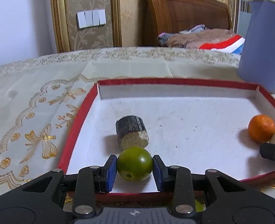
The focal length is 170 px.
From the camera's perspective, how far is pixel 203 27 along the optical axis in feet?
4.584

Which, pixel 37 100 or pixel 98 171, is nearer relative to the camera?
pixel 98 171

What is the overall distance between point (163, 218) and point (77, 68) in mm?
426

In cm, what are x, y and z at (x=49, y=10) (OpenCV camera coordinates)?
(-42.0, -49.2, 64.3)

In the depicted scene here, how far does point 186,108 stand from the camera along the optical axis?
26.4cm

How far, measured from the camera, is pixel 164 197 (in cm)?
12.4

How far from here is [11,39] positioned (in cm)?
60.5

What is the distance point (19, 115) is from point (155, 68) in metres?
0.314

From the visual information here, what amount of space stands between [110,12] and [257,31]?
80.6 cm

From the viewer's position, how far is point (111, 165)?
120mm

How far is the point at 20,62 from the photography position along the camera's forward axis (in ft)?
1.722

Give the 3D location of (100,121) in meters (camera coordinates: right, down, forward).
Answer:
(-0.052, 0.013, 0.239)

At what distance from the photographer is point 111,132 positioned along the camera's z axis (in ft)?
0.731

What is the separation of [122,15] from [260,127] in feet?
3.397

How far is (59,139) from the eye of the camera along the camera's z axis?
0.209 metres

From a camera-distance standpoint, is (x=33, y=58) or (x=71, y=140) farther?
(x=33, y=58)

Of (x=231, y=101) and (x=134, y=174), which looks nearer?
(x=134, y=174)

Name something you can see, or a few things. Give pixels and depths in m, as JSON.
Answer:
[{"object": "orange", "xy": [262, 128], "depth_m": 0.182}, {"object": "green fruit", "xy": [134, 164], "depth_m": 0.133}, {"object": "red-rimmed tray", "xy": [81, 123], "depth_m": 0.202}]
